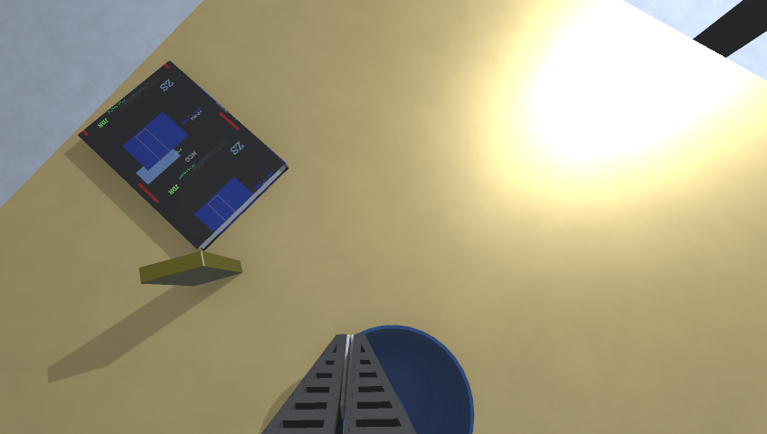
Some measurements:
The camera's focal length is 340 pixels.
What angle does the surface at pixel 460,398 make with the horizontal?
62°

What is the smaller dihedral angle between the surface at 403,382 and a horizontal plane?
0°

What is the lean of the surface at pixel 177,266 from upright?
90°

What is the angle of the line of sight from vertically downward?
13°

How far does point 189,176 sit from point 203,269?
12.2 centimeters

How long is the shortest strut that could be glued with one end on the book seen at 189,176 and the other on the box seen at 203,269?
2.0 centimeters

